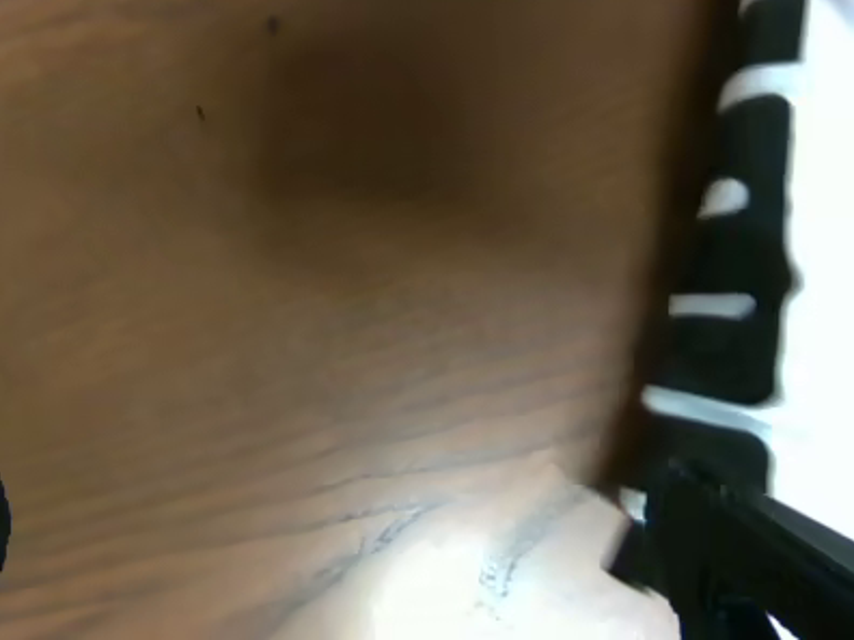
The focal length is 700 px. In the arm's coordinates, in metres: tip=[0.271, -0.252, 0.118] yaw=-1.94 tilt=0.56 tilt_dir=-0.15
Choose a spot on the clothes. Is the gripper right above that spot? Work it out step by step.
Clothes: at (734, 274)
Going straight down, the gripper lands at: (380, 394)
Offset right in the picture ≈ 0.101 m
Offset up in the picture ≈ 0.037 m
Picture right, in the arm's axes = (cos(yaw), sin(yaw)) = (cos(-1.94), sin(-1.94)) = (-0.361, -0.933)
Picture up, in the arm's axes = (-sin(yaw), cos(yaw)) = (0.933, -0.361)
Move = offset right · picture right + offset up · picture up = 0.101 · (-0.361, -0.933) + 0.037 · (0.933, -0.361) = (-0.002, -0.108) m
Target = tip + move = (0.271, -0.252) + (-0.002, -0.108) = (0.269, -0.360) m
Length of the move = √((-0.002)² + (-0.108)²) = 0.108 m
Lined up (within 0.02 m)? 0.108 ≥ 0.02, so no
